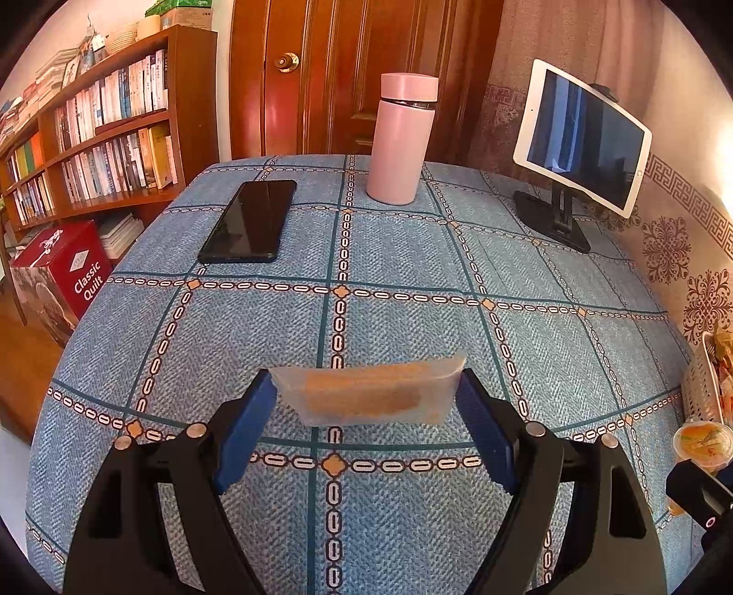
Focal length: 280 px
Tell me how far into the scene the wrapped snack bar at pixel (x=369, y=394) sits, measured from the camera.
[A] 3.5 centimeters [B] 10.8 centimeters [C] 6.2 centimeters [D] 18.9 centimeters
[B]
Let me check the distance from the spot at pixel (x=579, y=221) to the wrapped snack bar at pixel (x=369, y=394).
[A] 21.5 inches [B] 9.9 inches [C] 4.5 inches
[A]
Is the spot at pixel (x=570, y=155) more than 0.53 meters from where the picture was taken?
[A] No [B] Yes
[A]
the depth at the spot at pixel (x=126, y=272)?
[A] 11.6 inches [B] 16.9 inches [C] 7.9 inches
[C]
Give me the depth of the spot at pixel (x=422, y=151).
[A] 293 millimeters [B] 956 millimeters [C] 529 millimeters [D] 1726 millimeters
[A]
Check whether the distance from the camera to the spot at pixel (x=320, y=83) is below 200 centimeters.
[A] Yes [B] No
[A]
